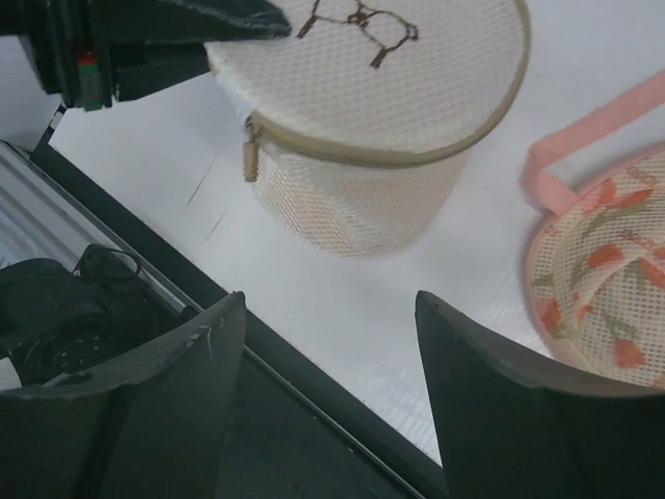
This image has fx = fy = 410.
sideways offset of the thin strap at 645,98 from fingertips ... right 23.4 centimetres
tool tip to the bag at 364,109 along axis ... 6.9 centimetres
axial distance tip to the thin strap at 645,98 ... 20.0 centimetres
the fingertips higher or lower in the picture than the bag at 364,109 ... lower
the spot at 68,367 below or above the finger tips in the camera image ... below
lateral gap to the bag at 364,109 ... right 1.4 centimetres
